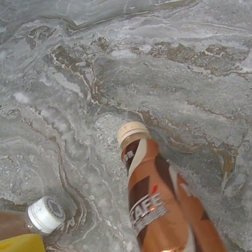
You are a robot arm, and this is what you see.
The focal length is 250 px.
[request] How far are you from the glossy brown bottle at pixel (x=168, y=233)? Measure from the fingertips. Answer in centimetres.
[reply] around 7.1 centimeters
